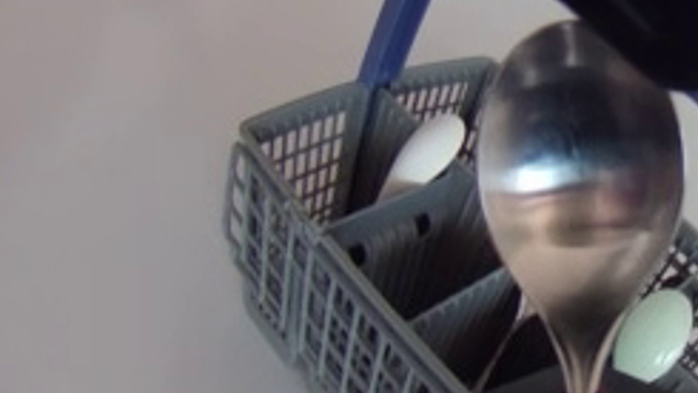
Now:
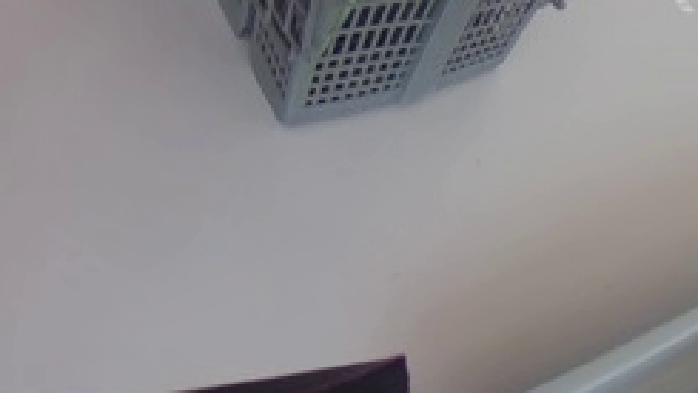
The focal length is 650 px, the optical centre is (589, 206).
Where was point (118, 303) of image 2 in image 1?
out of view
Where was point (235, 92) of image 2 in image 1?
out of view
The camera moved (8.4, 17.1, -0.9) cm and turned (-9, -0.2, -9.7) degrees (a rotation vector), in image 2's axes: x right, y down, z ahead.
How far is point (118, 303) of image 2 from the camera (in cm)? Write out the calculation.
Same point in image 1: out of view, so can't triangulate
Estimated depth: about 20.0 cm
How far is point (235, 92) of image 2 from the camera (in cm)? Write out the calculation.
Same point in image 1: out of view, so can't triangulate
Estimated depth: about 27.5 cm
